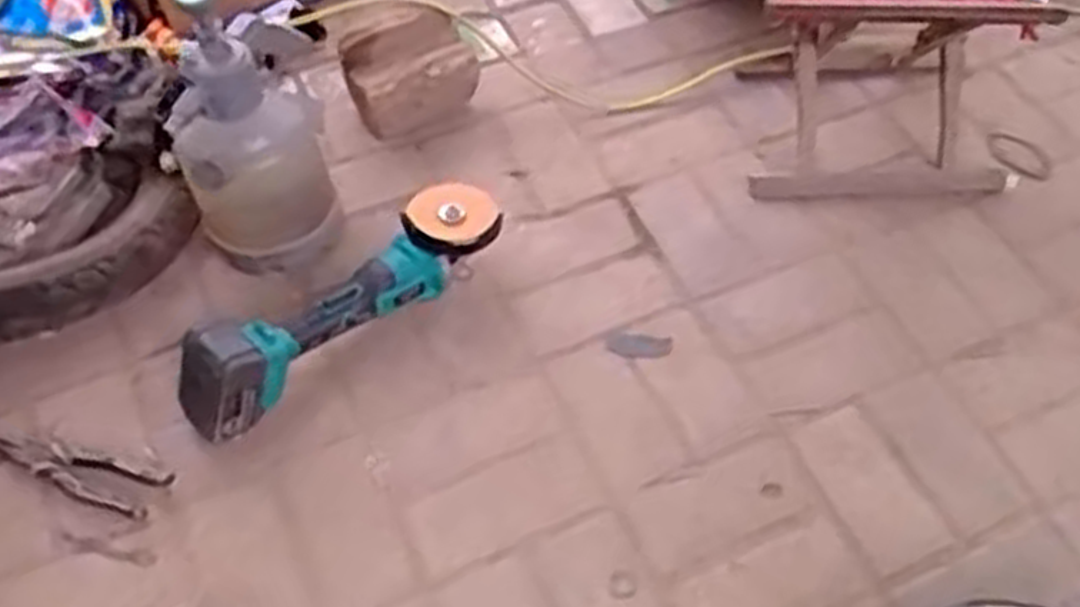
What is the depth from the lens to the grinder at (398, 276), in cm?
114.5
